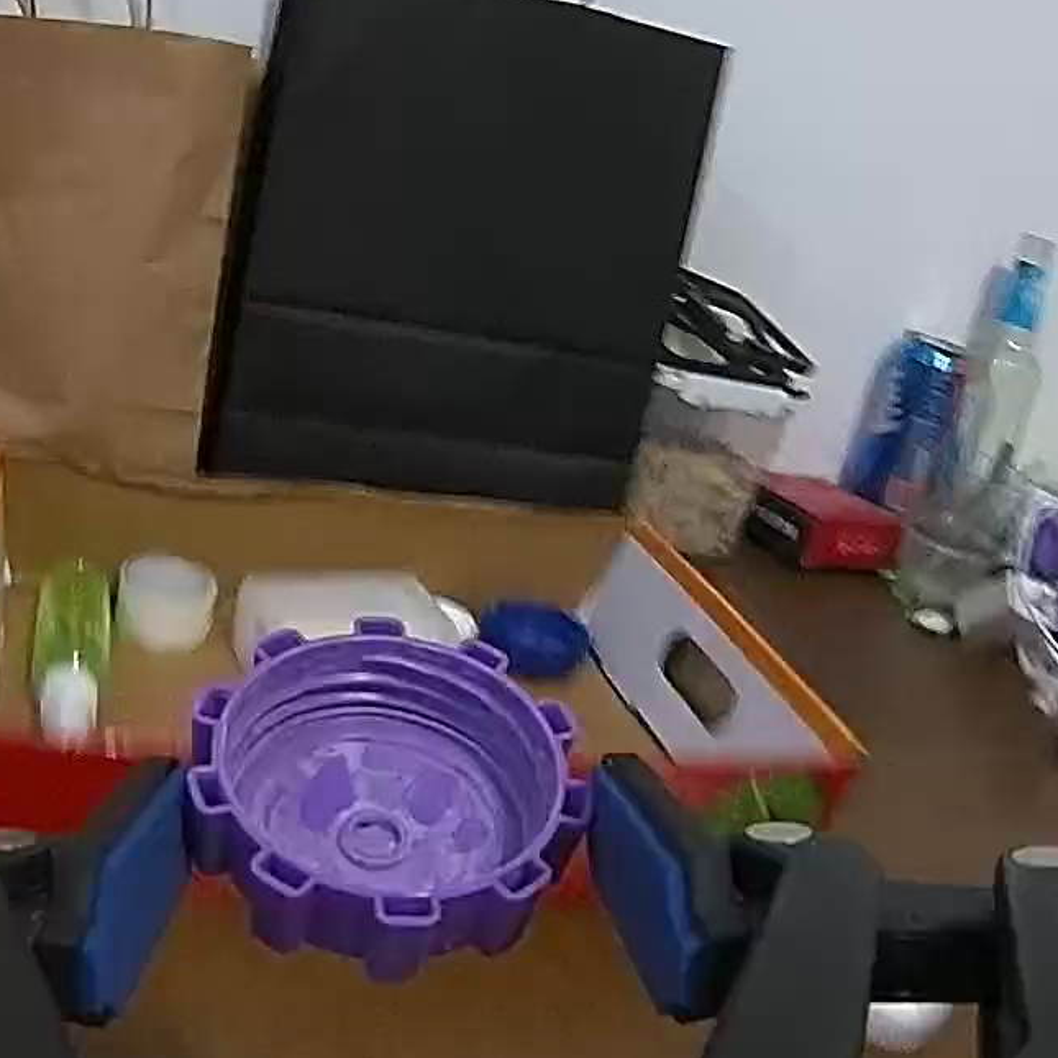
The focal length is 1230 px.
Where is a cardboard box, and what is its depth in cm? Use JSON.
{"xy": [33, 509], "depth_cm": 54.8}
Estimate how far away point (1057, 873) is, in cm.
9.0
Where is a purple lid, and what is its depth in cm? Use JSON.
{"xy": [387, 798], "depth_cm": 15.9}
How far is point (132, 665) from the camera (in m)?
0.52
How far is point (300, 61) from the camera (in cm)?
62.8
